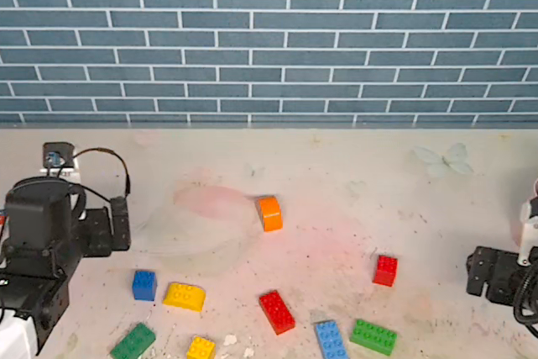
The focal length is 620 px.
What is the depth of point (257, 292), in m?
1.001
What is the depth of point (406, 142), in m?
1.222
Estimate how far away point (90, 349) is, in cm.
93.5
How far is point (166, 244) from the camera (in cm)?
105.9
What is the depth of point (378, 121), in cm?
127.6
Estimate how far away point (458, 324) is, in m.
0.970
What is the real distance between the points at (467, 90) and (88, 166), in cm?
75.2
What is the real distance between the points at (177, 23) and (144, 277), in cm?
44.5
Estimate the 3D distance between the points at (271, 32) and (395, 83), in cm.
27.0
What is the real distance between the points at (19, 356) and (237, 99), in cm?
76.3
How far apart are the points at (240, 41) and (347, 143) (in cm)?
29.7
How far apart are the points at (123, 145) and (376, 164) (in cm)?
49.6
